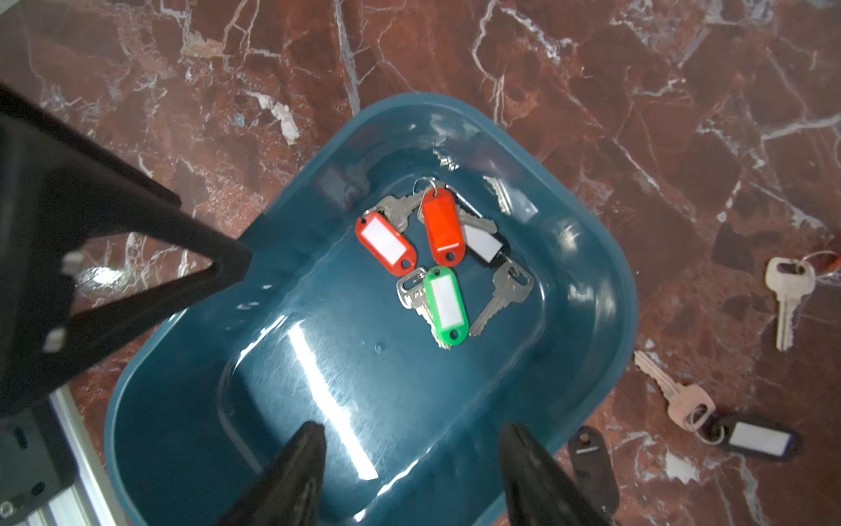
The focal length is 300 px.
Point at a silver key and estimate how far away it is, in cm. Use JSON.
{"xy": [509, 291], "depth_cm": 19.1}
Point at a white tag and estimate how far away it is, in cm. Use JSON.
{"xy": [381, 238], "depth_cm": 19.8}
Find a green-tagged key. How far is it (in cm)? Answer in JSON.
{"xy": [439, 282], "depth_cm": 19.3}
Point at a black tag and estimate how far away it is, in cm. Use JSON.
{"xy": [754, 437], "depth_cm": 17.2}
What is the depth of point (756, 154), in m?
0.189
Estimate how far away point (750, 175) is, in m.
0.188
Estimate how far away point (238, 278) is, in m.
0.134
